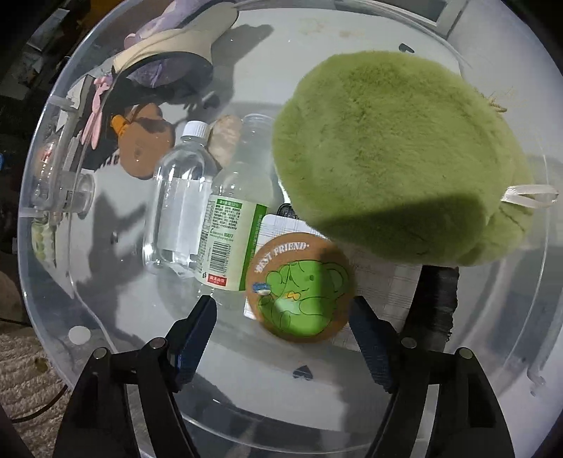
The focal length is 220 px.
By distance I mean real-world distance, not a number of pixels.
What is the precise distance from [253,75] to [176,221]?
236 millimetres

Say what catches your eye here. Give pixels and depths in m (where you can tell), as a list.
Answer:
- white packet [277, 225]: 0.200 m
- round coaster [301, 287]: 0.188 m
- green plush toy [393, 155]
- container [528, 352]

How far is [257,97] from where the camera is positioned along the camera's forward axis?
249 millimetres

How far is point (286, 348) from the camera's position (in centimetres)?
26.5

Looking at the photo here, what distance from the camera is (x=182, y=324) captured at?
0.278 feet

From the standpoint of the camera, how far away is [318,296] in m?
0.18

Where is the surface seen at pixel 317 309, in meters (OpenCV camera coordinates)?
(0.030, 0.059, 0.185)

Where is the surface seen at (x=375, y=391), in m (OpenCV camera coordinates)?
(0.135, 0.219, 0.244)

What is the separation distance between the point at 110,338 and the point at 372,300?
1.719 feet

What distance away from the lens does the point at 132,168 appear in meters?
0.27

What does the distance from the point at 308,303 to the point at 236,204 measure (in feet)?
0.37

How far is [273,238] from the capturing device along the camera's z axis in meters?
0.20

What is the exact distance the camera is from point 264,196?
20.9 cm

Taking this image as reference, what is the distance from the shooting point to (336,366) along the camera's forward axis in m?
0.25

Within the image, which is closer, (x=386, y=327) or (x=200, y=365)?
(x=386, y=327)

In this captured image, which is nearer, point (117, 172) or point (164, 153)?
point (164, 153)

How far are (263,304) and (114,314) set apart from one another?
0.36m
